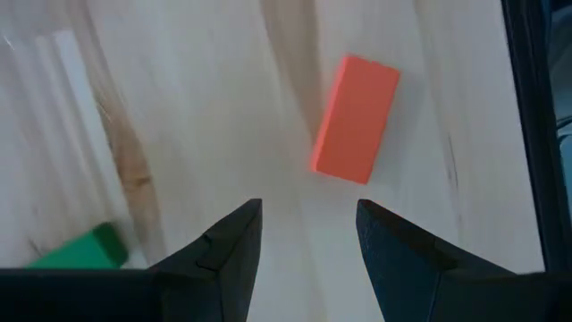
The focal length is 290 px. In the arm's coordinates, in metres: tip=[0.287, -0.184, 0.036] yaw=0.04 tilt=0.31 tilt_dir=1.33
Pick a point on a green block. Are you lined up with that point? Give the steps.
Green block: at (76, 253)
Where the gripper would land: (298, 193)
Error right in the image ≈ -0.109 m
Error up in the image ≈ -0.025 m
Image right, in the arm's axes = (cos(yaw), sin(yaw)) = (cos(0.04), sin(0.04)) = (0.999, 0.040)
Image up, in the arm's axes = (-sin(yaw), cos(yaw)) = (-0.040, 0.999)
Move = error right × image right + error up × image up = -0.109 × (0.999, 0.040) + (-0.025) × (-0.040, 0.999) = (-0.108, -0.029) m
Target = tip + move = (0.287, -0.184) + (-0.108, -0.029) = (0.179, -0.213) m
Distance to move = √((-0.108)² + (-0.029)²) = 0.112 m
Lined up (within 0.02 m)? 0.112 ≥ 0.02, so no
